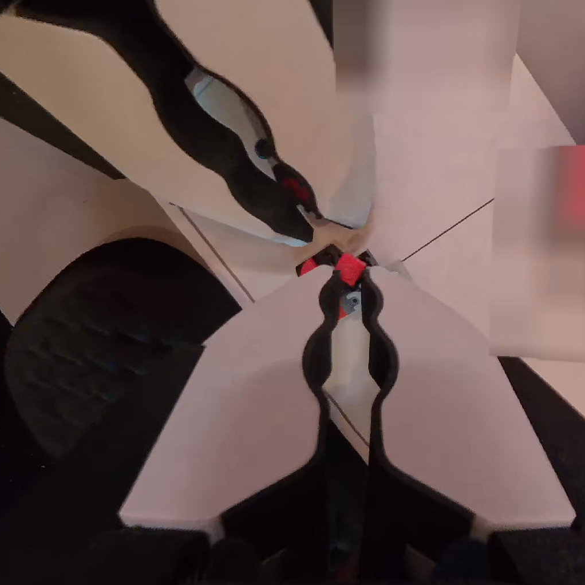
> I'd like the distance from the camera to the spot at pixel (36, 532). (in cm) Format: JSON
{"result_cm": 6.7}
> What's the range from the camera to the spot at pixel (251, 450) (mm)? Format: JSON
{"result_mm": 74}
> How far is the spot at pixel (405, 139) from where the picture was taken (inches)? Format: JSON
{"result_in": 5.7}
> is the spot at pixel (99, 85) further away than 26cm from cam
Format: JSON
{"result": false}
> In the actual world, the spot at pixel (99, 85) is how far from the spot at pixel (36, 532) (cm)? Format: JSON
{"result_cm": 8.5}
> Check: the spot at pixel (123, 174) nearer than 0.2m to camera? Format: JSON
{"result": true}
